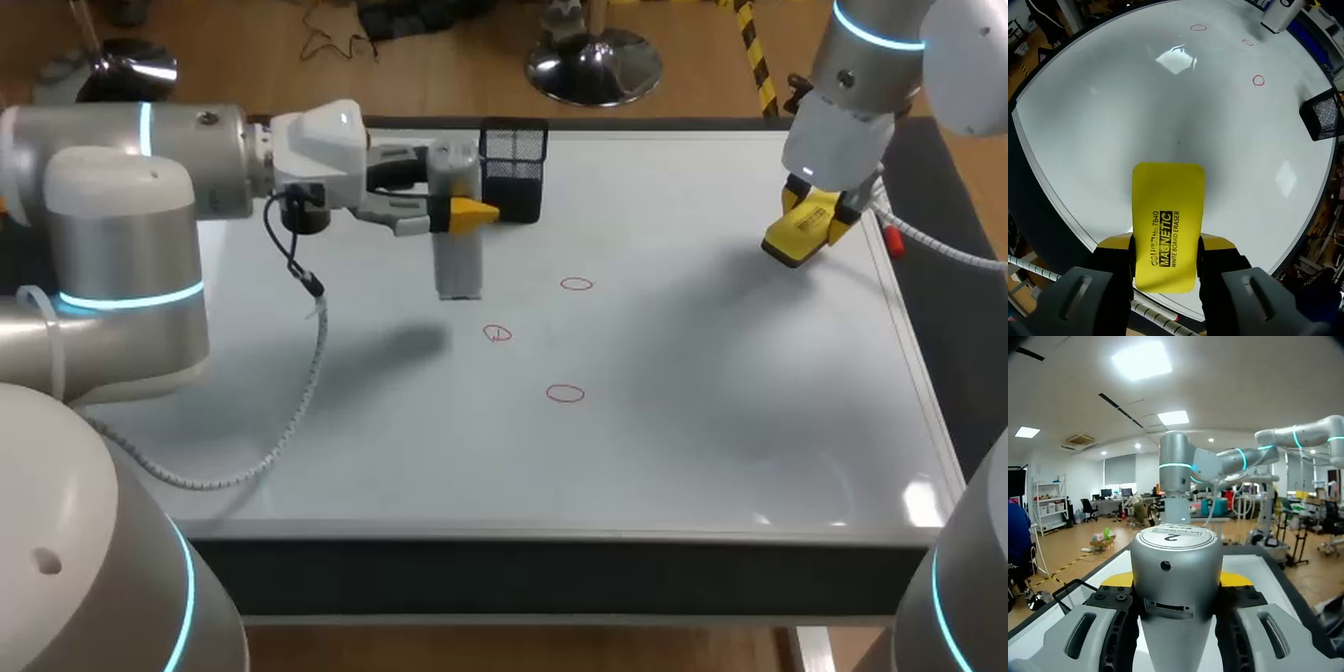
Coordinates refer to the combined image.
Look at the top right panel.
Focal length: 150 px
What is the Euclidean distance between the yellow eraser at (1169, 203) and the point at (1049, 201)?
Approximately 17.8 cm
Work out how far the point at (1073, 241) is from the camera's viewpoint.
Approximately 14.3 cm
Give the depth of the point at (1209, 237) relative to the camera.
Approximately 9.0 cm
